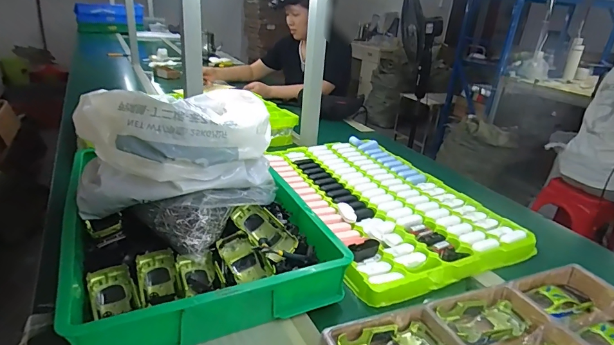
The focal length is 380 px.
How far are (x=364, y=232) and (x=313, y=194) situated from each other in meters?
0.17

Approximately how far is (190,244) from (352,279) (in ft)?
0.84

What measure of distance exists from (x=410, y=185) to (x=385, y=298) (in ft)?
1.29

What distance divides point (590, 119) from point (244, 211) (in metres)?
1.83

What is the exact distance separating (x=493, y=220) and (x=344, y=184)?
331mm

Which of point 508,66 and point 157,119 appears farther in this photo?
point 508,66

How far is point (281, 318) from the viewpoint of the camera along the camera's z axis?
528mm

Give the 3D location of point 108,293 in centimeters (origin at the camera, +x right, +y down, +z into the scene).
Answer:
(-27.5, 16.8, 52.6)

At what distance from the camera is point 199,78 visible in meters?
0.91

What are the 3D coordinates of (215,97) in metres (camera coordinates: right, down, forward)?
(-0.186, -0.153, 0.775)

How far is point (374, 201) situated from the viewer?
843 millimetres

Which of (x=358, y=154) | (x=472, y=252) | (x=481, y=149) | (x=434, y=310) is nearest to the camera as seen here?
(x=434, y=310)

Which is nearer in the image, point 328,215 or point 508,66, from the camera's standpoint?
point 328,215

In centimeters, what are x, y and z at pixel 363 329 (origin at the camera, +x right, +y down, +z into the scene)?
(7.2, 19.8, 47.9)

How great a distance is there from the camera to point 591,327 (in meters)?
0.52

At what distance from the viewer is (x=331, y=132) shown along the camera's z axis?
1.31 m

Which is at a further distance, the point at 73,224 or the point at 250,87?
the point at 250,87

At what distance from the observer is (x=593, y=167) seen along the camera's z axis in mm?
1703

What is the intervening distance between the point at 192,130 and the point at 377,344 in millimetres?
380

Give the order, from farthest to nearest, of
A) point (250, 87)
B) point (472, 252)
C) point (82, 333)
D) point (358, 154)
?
point (250, 87), point (358, 154), point (472, 252), point (82, 333)

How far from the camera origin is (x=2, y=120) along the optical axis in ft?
7.01

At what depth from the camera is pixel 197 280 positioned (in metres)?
0.55

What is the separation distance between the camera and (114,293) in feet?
1.73
